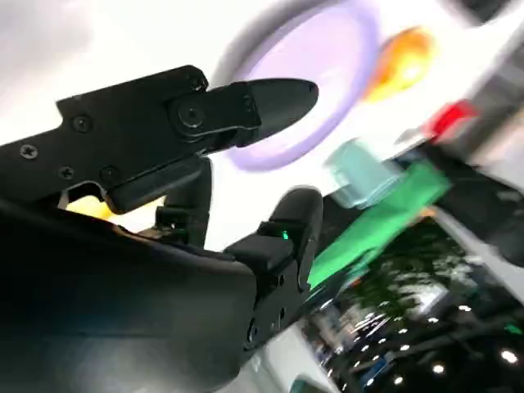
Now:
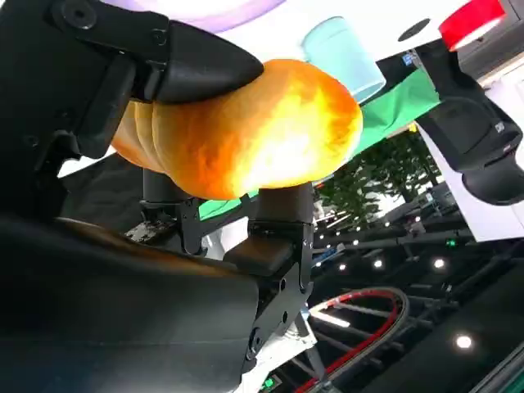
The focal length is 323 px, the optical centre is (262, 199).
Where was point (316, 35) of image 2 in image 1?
[340, 152]
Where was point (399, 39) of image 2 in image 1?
[394, 143]
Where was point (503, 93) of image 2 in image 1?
[498, 169]
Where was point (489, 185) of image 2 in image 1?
[521, 251]
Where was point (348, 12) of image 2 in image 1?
[358, 133]
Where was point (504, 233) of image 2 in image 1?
out of view
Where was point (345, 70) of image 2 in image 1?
[368, 170]
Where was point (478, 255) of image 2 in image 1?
out of view
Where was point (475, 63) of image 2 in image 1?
[462, 150]
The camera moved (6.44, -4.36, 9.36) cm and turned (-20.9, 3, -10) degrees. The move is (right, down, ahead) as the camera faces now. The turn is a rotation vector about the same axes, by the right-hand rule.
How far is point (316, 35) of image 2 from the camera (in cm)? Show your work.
Match in image 1: (340, 152)
Lens distortion: small
Corrected for the turn = (340, 152) rotated by (20.9, -3, 10) degrees = (349, 36)
Disparity in x = 349 - 316 = 33 px
Pixels from centre = 349 - 262 = 87 px
Depth = (focal length × move right - pixels from centre × move ahead) / disparity = (323 × 6.44 - 87 × 9.36) / 33 = (2080.12 - 814.32) / 33 = 1265.8 / 33 = 38.4 cm
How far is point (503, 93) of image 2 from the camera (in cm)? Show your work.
Match in image 1: (498, 169)
Lens distortion: small
Corrected for the turn = (498, 169) rotated by (20.9, -3, 10) degrees = (503, 89)
Disparity in y = 89 - 93 = -4 px, too small to triangulate
Estimated depth ≈ 181.8 cm
